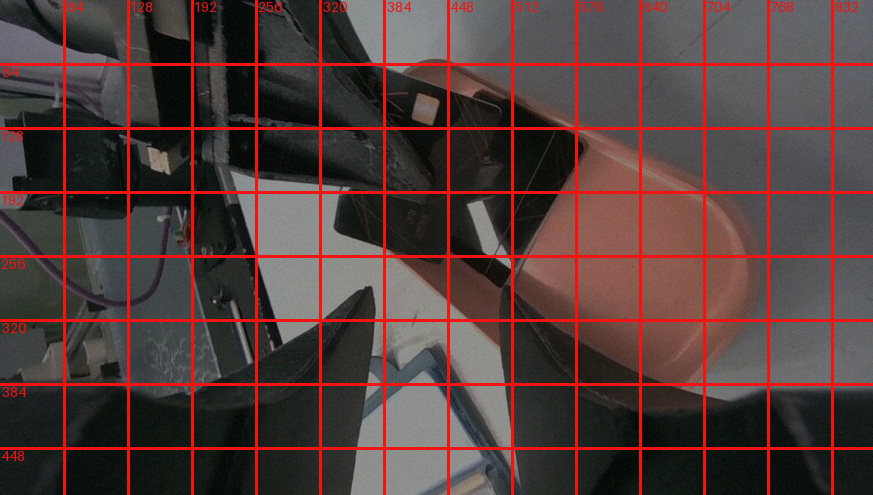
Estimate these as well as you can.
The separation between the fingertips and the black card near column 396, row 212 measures 6.2 centimeters.
